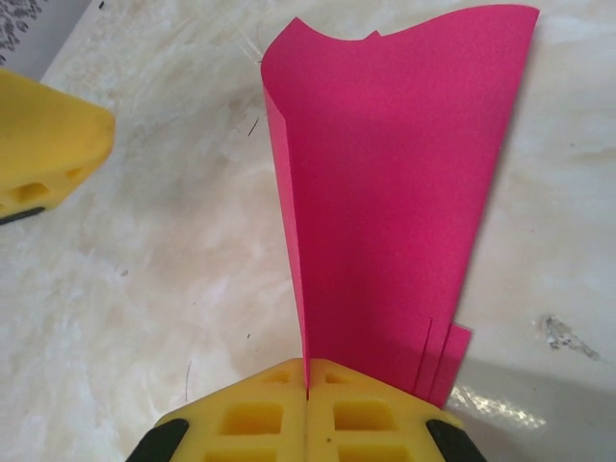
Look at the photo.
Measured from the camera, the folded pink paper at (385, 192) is 11.6 cm away.
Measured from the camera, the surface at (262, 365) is 11.8 cm away.
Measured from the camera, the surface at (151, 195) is 20.2 cm away.
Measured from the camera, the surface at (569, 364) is 7.8 cm away.
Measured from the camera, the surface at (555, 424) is 7.5 cm away.
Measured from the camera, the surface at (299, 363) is 8.6 cm away.
